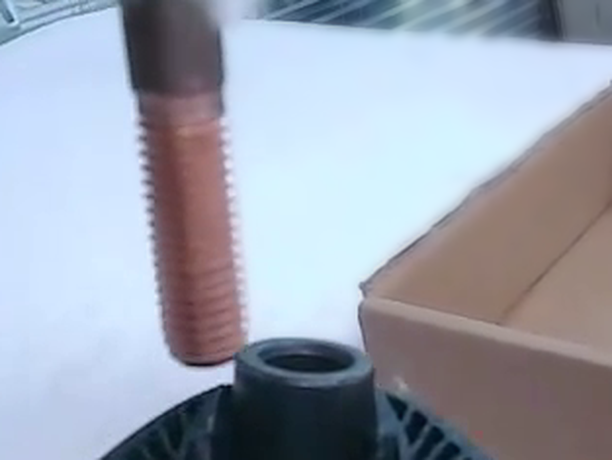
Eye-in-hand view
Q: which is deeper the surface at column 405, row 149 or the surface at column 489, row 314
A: the surface at column 405, row 149
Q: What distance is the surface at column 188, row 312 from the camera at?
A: 0.098m
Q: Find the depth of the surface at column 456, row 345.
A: 0.190m
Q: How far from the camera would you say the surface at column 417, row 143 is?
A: 0.427m
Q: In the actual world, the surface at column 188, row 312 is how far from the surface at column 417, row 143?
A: 0.340m
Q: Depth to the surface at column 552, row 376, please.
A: 0.176m
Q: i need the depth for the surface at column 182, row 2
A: 0.085m
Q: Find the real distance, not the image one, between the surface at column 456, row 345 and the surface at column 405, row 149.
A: 0.240m
